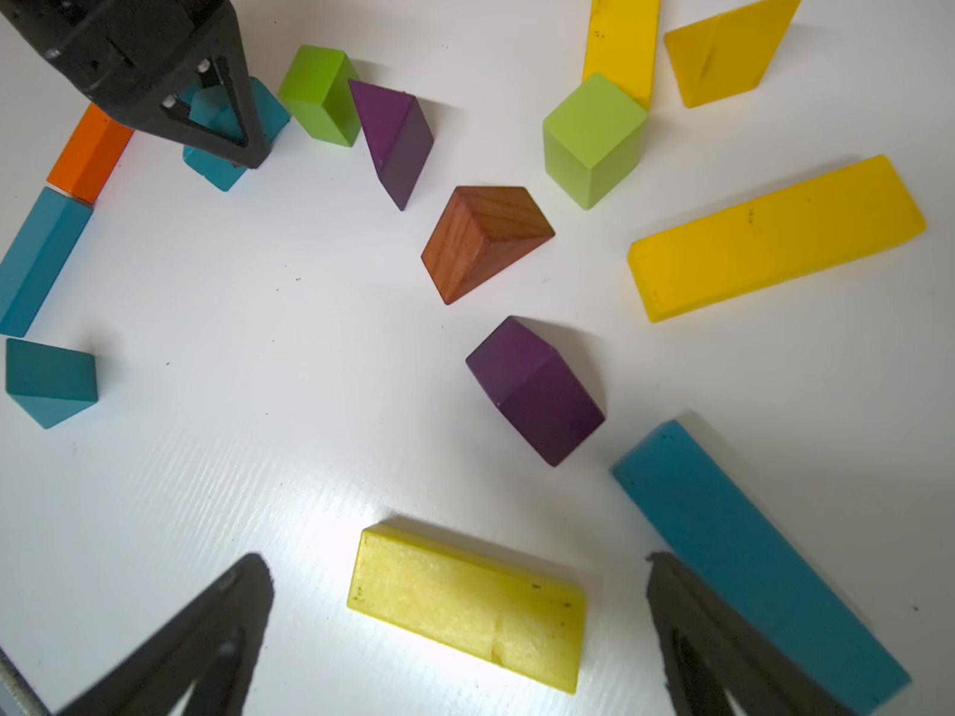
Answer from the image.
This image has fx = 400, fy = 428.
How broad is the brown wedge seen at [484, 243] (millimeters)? About 37 millimeters, judging by the image.
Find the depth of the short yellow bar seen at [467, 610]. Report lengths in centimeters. About 15 centimeters from the camera.
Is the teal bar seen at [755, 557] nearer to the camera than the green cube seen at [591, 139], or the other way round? The teal bar, I think.
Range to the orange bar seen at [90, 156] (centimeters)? Its depth is about 26 centimeters.
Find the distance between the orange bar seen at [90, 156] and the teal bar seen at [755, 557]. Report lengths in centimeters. Around 40 centimeters, point to point.
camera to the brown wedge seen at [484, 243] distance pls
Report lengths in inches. Roughly 6 inches.
